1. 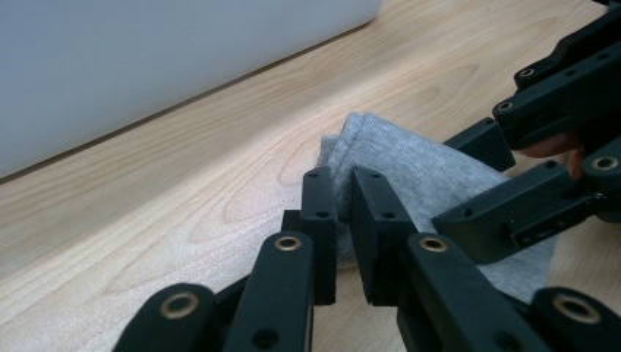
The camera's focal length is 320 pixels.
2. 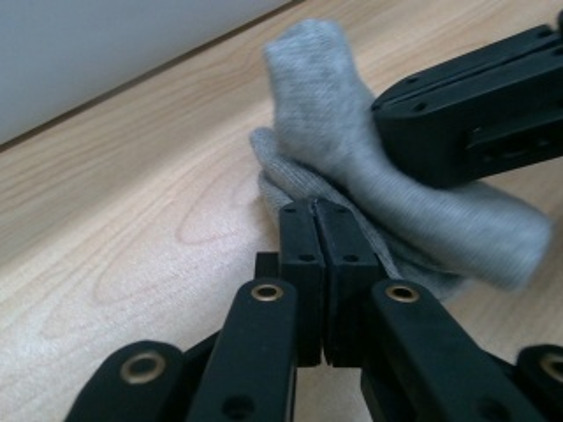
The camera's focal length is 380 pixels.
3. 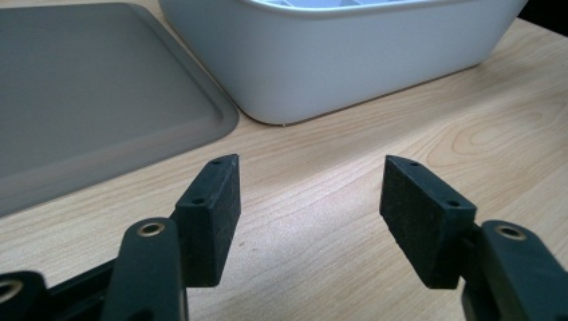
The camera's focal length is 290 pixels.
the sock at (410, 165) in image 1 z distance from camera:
9.7 cm
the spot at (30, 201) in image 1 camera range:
12.6 cm
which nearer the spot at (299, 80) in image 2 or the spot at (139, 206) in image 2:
the spot at (299, 80) in image 2
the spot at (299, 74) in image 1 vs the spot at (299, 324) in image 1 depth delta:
14.8 cm
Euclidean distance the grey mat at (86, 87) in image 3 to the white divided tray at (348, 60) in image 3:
17.8 cm
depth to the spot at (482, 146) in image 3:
21.6 cm
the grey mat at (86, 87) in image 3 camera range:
19.9 cm
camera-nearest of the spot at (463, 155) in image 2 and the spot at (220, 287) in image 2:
the spot at (463, 155) in image 2
